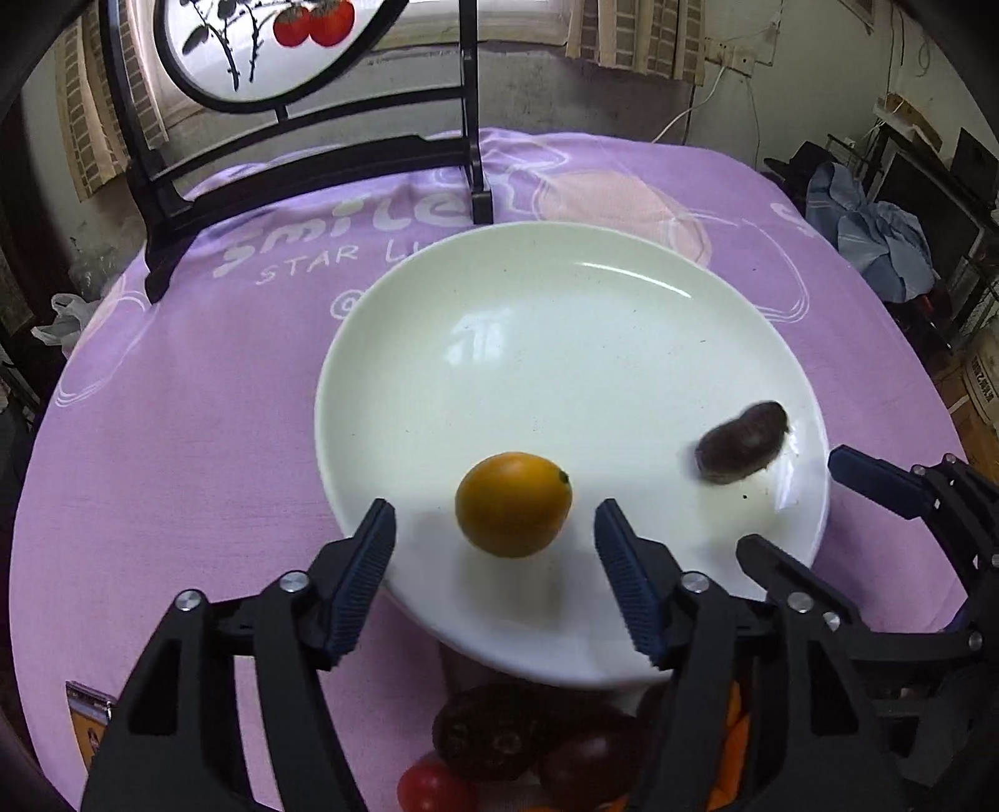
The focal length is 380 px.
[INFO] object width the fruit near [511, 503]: 3.7 centimetres.
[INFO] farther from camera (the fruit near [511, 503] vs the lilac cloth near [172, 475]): The lilac cloth.
